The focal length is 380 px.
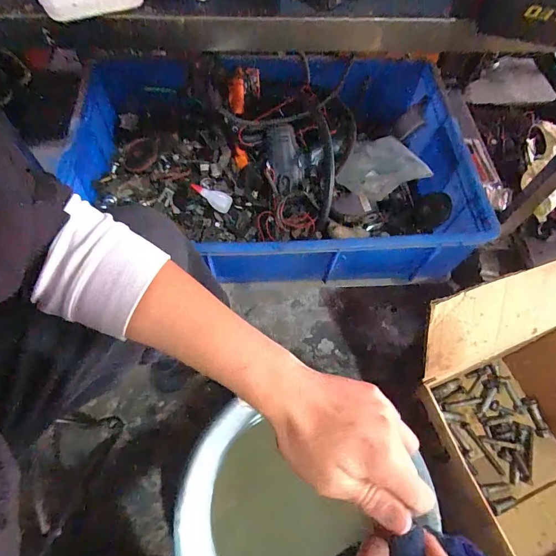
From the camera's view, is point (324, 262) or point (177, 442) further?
point (177, 442)

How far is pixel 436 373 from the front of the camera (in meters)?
0.643

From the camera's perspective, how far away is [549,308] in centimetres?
66.7

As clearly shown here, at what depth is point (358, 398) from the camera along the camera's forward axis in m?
0.308

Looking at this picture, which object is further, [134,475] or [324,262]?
[134,475]

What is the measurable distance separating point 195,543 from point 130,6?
2.353 ft

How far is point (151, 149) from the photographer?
2.586 ft

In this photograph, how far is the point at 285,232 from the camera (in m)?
0.665

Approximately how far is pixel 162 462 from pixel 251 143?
659 mm

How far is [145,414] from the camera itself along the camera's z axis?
2.614 feet

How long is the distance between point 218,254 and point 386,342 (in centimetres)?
51.7

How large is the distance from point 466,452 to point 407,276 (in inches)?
14.26

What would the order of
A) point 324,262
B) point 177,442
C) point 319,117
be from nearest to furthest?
point 324,262, point 319,117, point 177,442

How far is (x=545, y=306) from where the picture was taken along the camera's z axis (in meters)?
0.663

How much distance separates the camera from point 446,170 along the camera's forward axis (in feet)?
2.333

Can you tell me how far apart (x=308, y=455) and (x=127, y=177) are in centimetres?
69.5

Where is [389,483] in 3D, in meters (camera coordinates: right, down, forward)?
(0.078, 0.144, 0.275)

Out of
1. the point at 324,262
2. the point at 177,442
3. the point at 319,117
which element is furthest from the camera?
the point at 177,442

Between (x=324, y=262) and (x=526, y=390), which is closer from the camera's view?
(x=324, y=262)

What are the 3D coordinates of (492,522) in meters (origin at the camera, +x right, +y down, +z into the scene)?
(0.310, 0.353, 0.570)

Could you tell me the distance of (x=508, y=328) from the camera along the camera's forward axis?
2.121 ft

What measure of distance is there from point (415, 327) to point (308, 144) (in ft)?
1.588

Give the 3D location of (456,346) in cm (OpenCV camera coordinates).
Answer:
(28.3, 10.8, 61.6)
